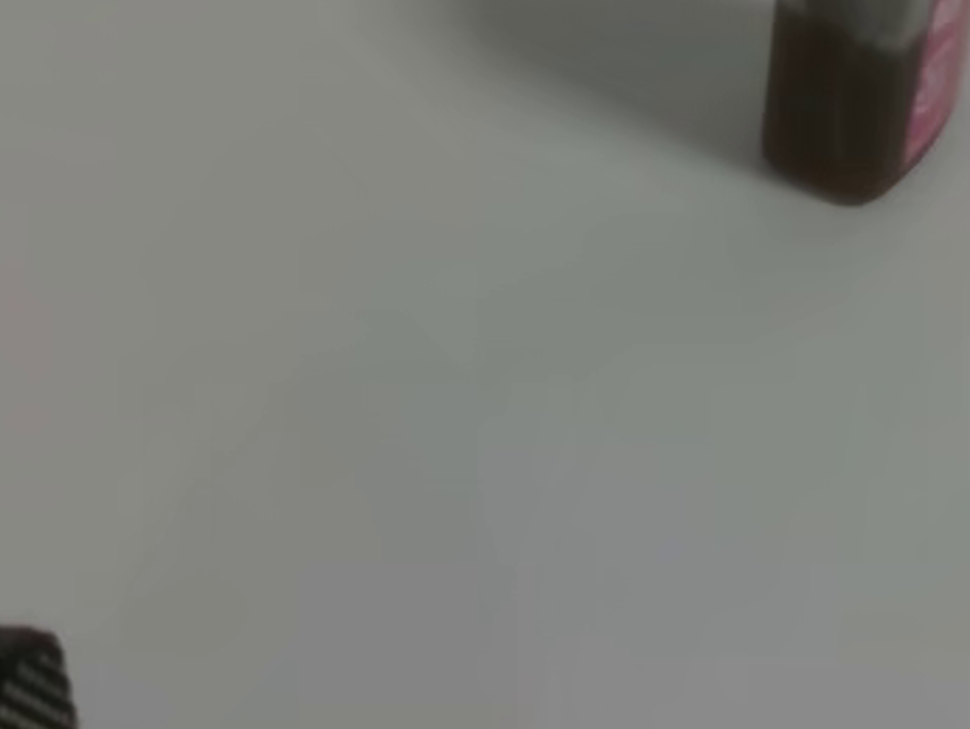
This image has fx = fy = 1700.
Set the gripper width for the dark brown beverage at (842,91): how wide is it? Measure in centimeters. about 3.3 cm
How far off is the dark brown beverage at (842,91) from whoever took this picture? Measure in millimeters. about 380 mm
